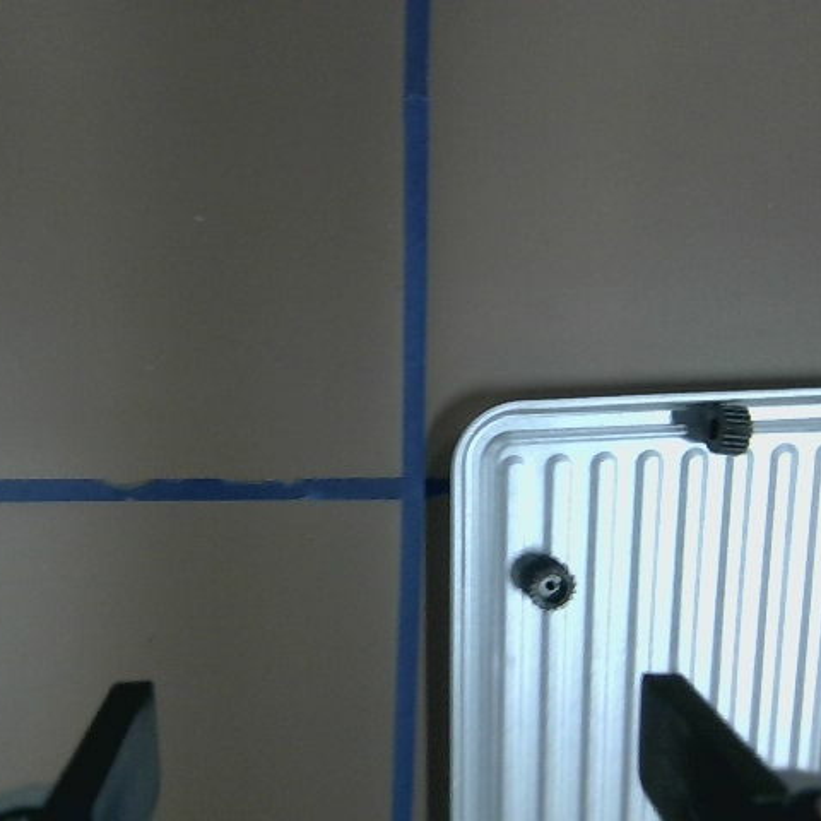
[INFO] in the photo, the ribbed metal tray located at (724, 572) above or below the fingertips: above
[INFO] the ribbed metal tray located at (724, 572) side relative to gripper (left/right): right
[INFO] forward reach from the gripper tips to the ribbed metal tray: 8 inches
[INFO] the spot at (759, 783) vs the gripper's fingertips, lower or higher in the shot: lower
